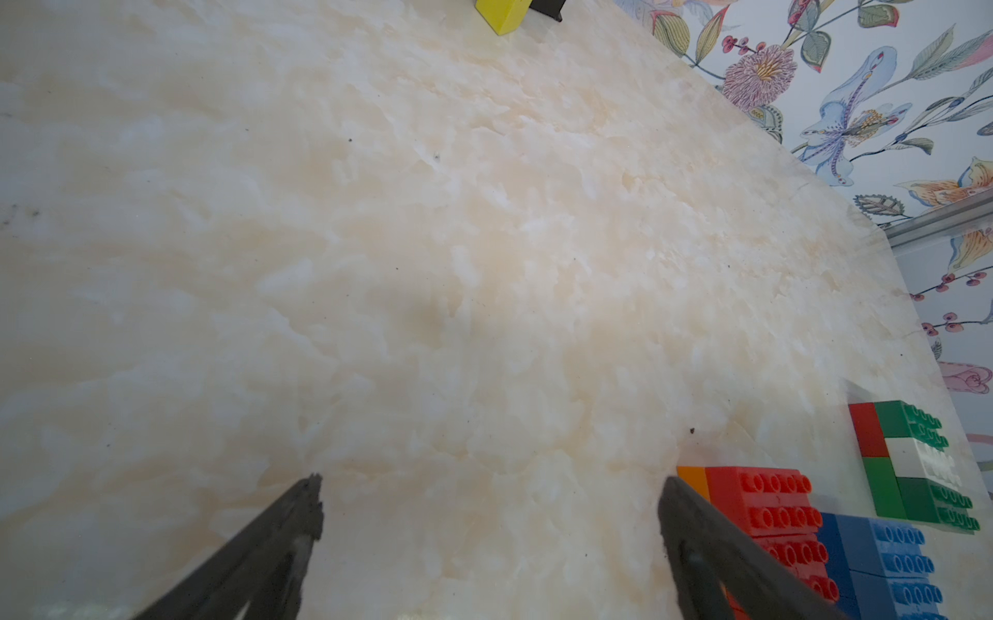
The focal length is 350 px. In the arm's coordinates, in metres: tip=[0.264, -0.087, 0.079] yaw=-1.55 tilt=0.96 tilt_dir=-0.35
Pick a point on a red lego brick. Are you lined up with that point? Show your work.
Red lego brick: at (760, 498)
Spot straight below the gripper: (419, 485)
Gap right in the picture ≈ 0.185 m
Gap up in the picture ≈ -0.010 m
Picture right, in the arm's axes = (cos(yaw), sin(yaw)) = (cos(-1.55), sin(-1.55)) = (0.021, -1.000)
Picture up, in the arm's axes = (-sin(yaw), cos(yaw)) = (1.000, 0.021)
Move = gap right * picture right + gap up * picture up = 0.185 * (0.021, -1.000) + (-0.010) * (1.000, 0.021) = (-0.006, -0.185) m
Target = tip + move = (0.264, -0.087) + (-0.006, -0.185) = (0.258, -0.272) m
Length of the move = sqrt((-0.006)^2 + (-0.185)^2) = 0.185 m
Lined up (within 0.02 m)? 0.185 >= 0.02, so no
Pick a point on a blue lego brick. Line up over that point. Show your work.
Blue lego brick: at (891, 599)
Spot straight below the gripper: (419, 485)
Gap right in the picture ≈ 0.289 m
Gap up in the picture ≈ -0.066 m
Picture right, in the arm's axes = (cos(yaw), sin(yaw)) = (cos(-1.55), sin(-1.55)) = (0.021, -1.000)
Picture up, in the arm's axes = (-sin(yaw), cos(yaw)) = (1.000, 0.021)
Move = gap right * picture right + gap up * picture up = 0.289 * (0.021, -1.000) + (-0.066) * (1.000, 0.021) = (-0.060, -0.290) m
Target = tip + move = (0.264, -0.087) + (-0.060, -0.290) = (0.204, -0.377) m
Length of the move = sqrt((-0.060)^2 + (-0.290)^2) = 0.296 m
Already lined up (within 0.02 m)? 0.296 >= 0.02, so no
